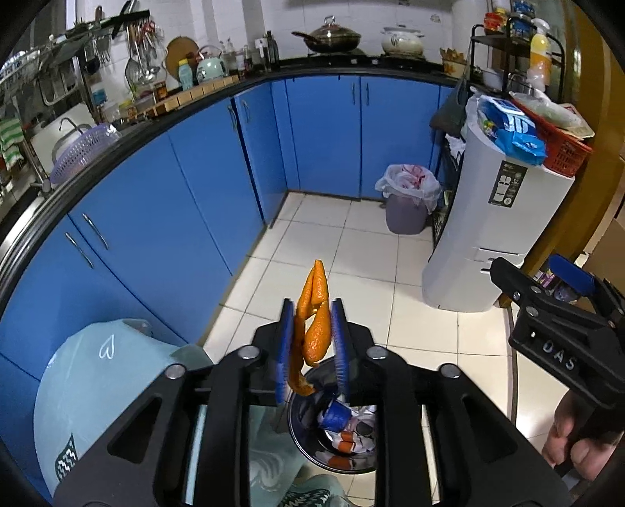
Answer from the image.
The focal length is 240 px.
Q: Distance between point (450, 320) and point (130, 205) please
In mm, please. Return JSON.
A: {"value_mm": 1169}
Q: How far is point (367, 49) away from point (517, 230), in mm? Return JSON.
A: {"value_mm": 1366}
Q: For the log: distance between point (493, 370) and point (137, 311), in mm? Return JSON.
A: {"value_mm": 1251}
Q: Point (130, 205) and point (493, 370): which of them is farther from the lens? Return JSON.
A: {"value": "point (493, 370)"}
